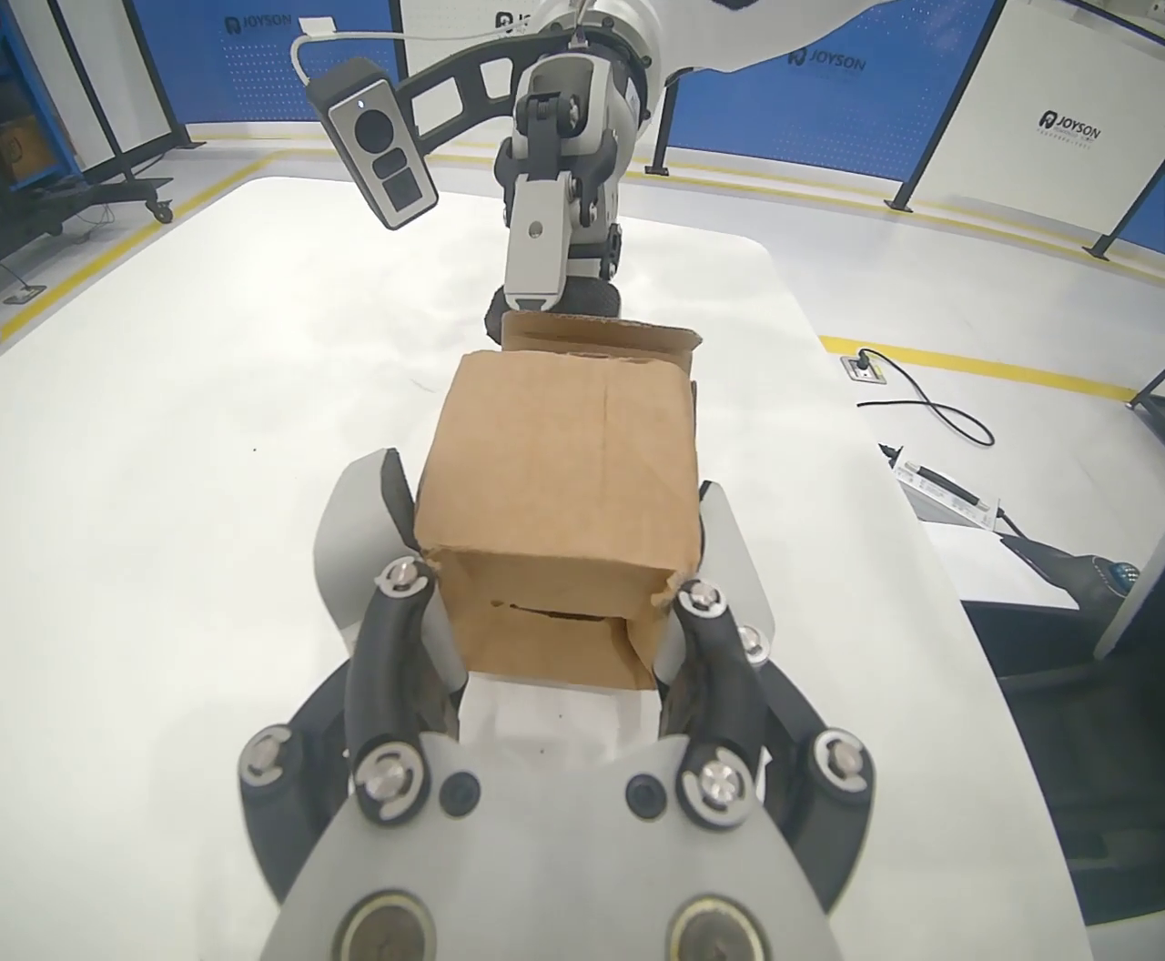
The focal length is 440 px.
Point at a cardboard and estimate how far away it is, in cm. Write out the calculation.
Location: (560, 495)
Endpoints: (421, 483), (698, 512)
Span in the image = sqrt((698 - 421)**2 + (512 - 483)**2) = 279 px
Physical span ~ 6.6 cm
Distance = focal length * physical span / span in the image = 440 * 6.6 / 279 = 10.4 cm
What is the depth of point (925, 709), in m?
0.176
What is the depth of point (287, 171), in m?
2.220
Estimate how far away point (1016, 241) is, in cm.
230.5
